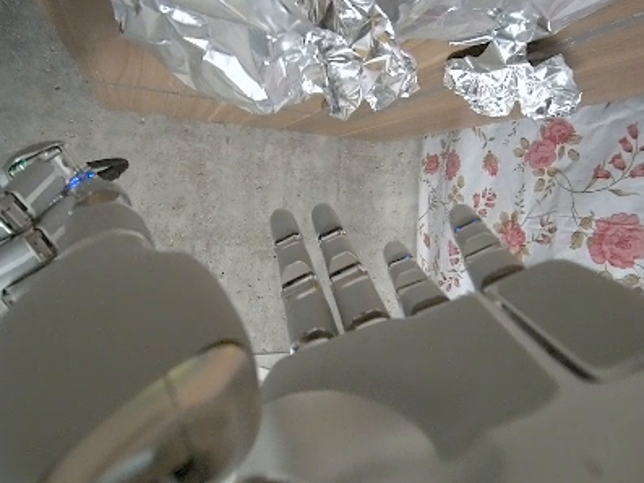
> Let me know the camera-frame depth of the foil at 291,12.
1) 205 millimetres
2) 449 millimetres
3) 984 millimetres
1)
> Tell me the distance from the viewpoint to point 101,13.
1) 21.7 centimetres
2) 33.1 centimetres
2)
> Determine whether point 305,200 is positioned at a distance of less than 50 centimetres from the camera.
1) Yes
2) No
2)
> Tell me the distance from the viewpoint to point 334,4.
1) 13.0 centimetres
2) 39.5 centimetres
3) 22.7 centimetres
3)
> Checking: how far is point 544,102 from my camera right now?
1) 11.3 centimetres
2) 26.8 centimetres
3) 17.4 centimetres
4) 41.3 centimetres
4)
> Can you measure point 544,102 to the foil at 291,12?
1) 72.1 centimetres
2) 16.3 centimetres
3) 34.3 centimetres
3)
